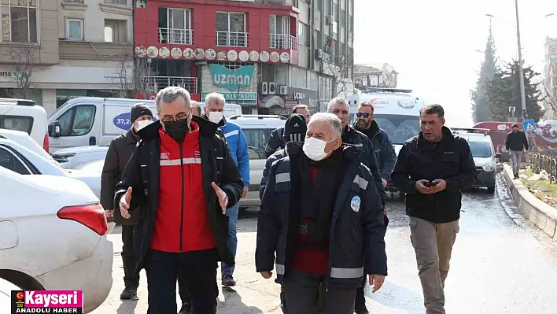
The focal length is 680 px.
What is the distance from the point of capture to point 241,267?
8.45 m

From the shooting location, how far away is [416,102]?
17.7 metres

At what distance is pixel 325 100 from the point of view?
54.5m

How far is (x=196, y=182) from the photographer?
4.43 m

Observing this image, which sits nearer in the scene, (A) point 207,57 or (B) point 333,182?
(B) point 333,182

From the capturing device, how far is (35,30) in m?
36.4

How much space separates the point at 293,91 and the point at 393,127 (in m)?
28.9

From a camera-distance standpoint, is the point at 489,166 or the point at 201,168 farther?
the point at 489,166

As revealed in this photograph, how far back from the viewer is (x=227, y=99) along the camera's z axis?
137 ft

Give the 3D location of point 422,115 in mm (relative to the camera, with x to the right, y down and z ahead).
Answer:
(1258, -363, 5969)

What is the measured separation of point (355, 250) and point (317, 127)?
0.79 metres

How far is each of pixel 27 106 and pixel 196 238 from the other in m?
10.4

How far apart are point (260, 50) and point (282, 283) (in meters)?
39.6

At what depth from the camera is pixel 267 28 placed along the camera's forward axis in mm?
43750

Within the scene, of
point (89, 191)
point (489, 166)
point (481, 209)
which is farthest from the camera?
point (489, 166)

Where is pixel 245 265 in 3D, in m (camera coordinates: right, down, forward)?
(-0.42, 1.36, 8.59)

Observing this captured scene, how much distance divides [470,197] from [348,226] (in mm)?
14525

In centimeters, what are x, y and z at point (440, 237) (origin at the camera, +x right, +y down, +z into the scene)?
(143, 71, 603)

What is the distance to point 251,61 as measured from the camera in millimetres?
42969

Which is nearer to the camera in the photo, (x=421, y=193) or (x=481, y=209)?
(x=421, y=193)

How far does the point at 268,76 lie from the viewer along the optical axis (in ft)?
145

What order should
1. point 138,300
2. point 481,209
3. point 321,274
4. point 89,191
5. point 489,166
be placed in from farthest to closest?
1. point 489,166
2. point 481,209
3. point 138,300
4. point 89,191
5. point 321,274

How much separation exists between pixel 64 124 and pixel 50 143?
66 centimetres
